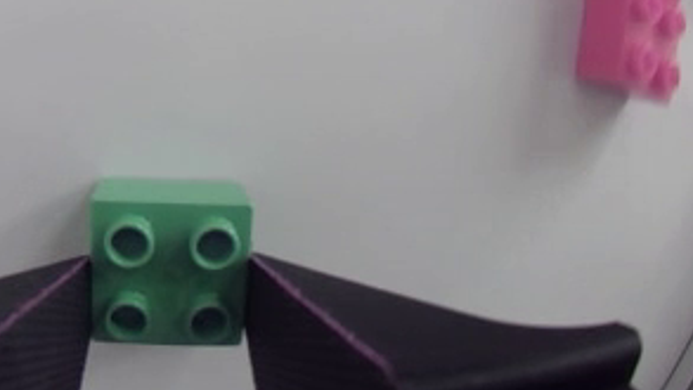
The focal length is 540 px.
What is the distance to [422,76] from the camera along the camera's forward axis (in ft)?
0.429

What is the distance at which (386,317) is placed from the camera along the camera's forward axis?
72mm

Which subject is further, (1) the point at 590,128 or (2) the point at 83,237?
(1) the point at 590,128

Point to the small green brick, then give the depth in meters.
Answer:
(171, 223), 0.099 meters

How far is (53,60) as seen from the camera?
9.8 cm

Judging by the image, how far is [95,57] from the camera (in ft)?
0.332

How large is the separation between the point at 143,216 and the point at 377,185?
0.194 feet

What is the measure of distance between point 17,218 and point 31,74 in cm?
3.3

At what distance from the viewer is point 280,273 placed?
9.3 cm

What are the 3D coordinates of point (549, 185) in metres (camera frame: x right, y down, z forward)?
(0.063, -0.001, 0.157)

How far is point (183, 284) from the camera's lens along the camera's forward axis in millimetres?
102

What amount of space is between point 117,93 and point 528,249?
125 millimetres

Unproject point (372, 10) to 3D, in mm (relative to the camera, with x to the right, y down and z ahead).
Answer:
(8, -42, 122)

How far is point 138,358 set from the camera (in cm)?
12.3

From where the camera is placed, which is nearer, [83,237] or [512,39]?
[83,237]

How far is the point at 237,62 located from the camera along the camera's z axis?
0.113m

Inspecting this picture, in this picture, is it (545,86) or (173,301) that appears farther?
(545,86)

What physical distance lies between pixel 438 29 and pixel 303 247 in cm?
6.3
